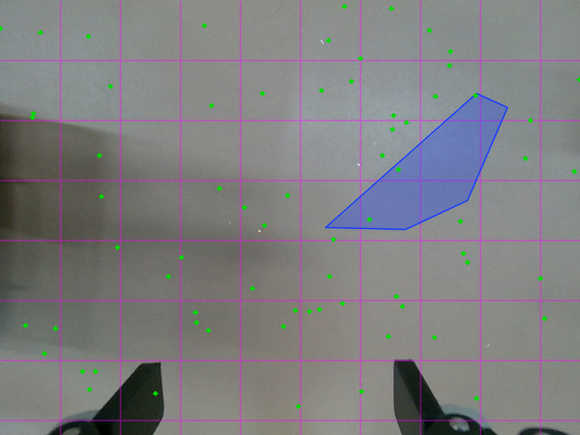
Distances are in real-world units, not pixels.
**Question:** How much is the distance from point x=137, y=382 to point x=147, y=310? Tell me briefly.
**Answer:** Looks like 53.1 cm.

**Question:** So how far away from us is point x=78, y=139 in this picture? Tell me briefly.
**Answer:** About 58.1 cm from the camera.

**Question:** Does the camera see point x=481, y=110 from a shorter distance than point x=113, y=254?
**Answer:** Yes.

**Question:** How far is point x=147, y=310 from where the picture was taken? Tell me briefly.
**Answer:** About 62.3 cm from the camera.

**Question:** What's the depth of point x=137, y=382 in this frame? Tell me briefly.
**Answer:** That's 13.0 cm.

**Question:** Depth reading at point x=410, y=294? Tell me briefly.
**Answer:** I'd say 58.4 cm.

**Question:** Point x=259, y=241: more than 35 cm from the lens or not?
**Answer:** Yes.

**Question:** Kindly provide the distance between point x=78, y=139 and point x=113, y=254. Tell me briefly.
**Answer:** 17.6 cm or so.

